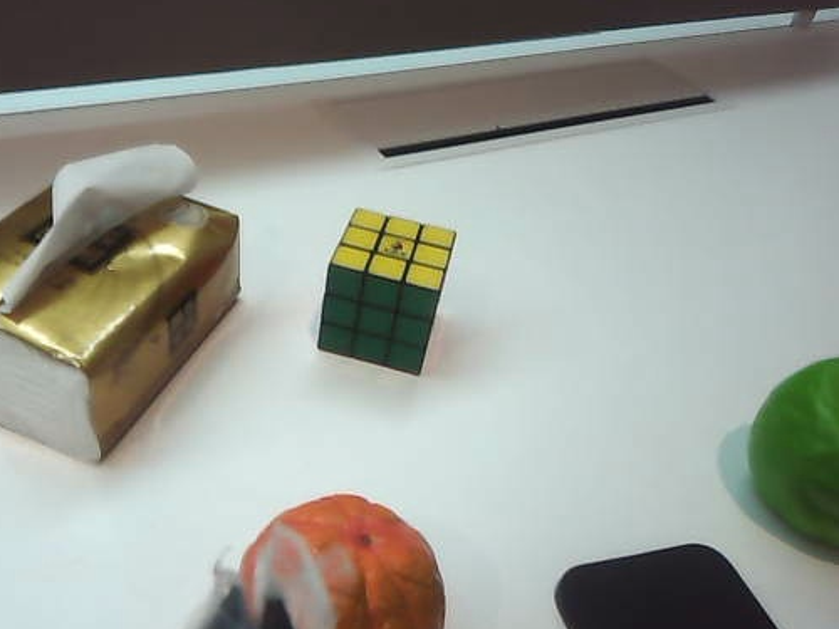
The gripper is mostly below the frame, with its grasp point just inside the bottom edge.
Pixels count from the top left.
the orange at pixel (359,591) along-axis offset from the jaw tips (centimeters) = 10
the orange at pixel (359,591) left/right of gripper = right
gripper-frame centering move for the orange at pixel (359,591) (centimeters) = right by 2 / down by 10
